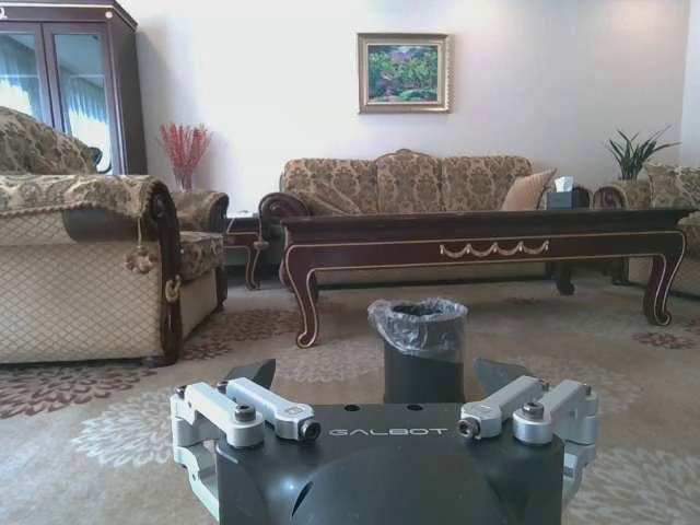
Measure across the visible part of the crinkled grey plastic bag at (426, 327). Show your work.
True size ≈ 24.3 cm
Opposite edges: (371, 323), (463, 331)
Size in the image = √((463 - 371)² + (331 - 323)²) = 92 px
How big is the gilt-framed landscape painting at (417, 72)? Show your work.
True size ≈ 78.9 cm
Opposite edges: (359, 72), (450, 72)
Size in the image = 450 - 359 = 91 px
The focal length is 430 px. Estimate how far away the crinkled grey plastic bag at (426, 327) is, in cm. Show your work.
Distance = focal length · true size / size in the image = 430 · 24.3 / 92 = 113.6 cm
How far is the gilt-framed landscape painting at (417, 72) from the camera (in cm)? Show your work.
Distance = focal length · true size / size in the image = 430 · 78.9 / 91 = 372.8 cm
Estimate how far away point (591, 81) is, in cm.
383.7
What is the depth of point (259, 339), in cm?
185.0
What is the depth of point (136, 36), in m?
3.486
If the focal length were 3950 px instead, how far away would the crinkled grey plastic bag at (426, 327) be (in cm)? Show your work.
Distance = focal length · true size / size in the image = 3950 · 24.3 / 92 = 1043.3 cm
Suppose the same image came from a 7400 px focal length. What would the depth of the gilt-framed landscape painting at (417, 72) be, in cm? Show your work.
Distance = focal length · true size / size in the image = 7400 · 78.9 / 91 = 6416.0 cm
